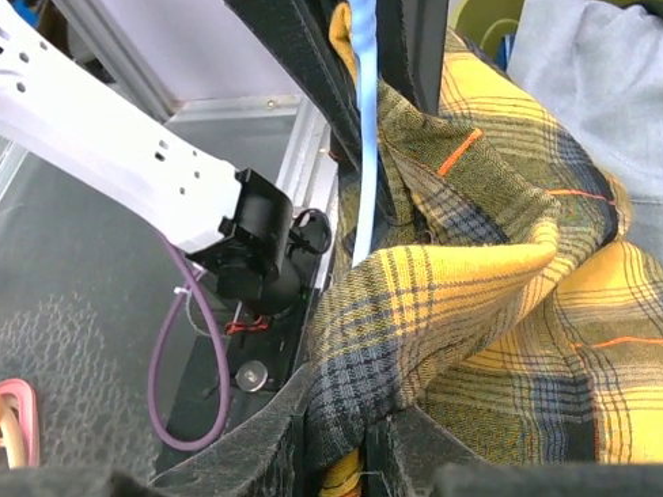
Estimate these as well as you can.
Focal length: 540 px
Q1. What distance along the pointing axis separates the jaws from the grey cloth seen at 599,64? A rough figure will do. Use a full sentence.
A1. In the pointing direction, the distance still to close between the jaws and the grey cloth seen at 599,64 is 11 inches.

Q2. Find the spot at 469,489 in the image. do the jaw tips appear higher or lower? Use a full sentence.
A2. In the image, the jaw tips appear higher than the spot at 469,489.

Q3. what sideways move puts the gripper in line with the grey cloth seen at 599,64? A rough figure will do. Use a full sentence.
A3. Measured left/right from the fingertips, the grey cloth seen at 599,64 sits 7 inches right.

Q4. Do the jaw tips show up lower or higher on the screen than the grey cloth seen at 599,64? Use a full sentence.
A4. In the frame, the jaw tips appear lower than the grey cloth seen at 599,64.

